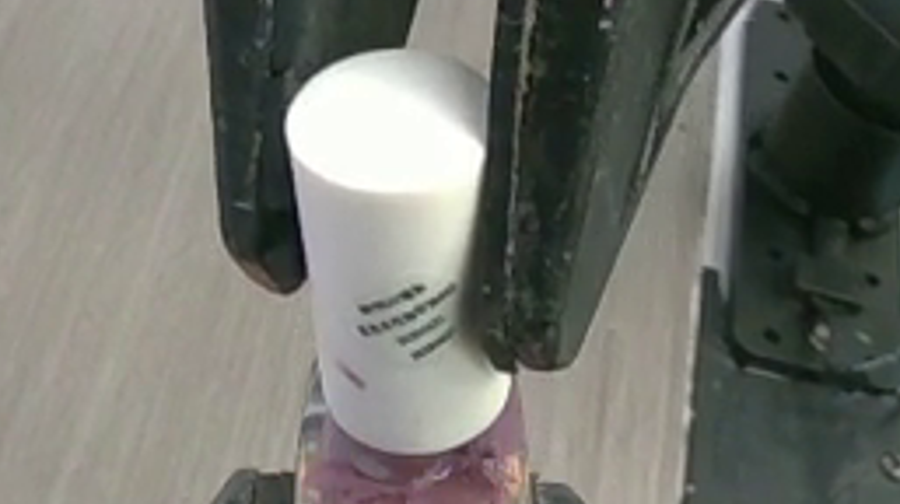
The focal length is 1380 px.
Of the bottle and the white cap at [390, 127], which is smaller once you account for perspective?
Answer:
white cap
To get the bottle onto the white cap at [390, 127], is the required image direction down or up?
Answer:
up
